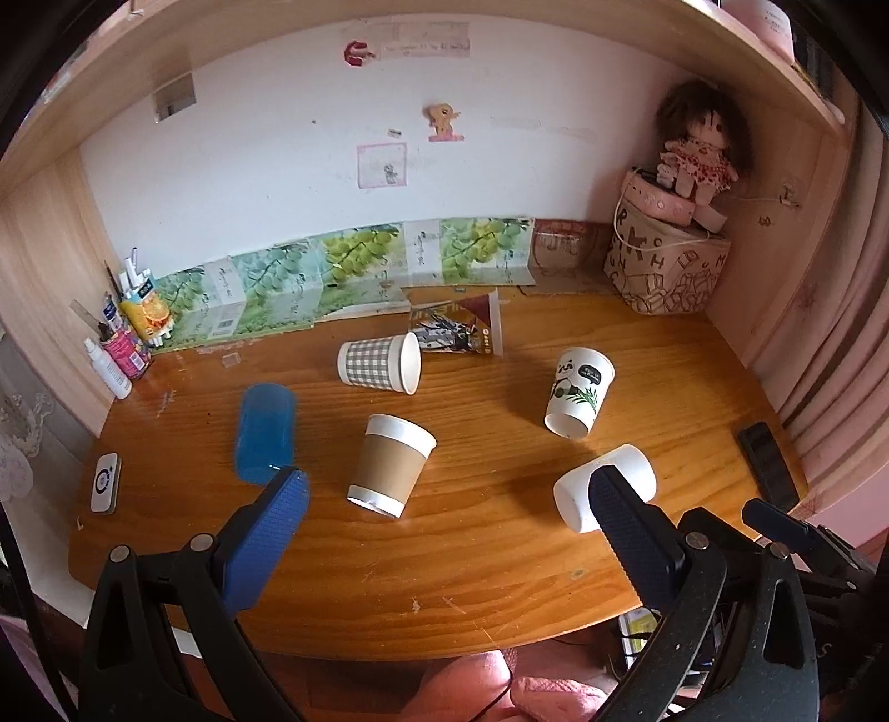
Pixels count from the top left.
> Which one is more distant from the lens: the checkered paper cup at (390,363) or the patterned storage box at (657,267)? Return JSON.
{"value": "patterned storage box"}
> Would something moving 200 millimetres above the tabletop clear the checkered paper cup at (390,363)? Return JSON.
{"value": true}
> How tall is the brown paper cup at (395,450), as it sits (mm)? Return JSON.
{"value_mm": 68}
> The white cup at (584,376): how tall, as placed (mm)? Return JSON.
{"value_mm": 66}
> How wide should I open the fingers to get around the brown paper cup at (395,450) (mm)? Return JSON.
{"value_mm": 55}
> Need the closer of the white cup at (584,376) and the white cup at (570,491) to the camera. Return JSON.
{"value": "white cup at (570,491)"}
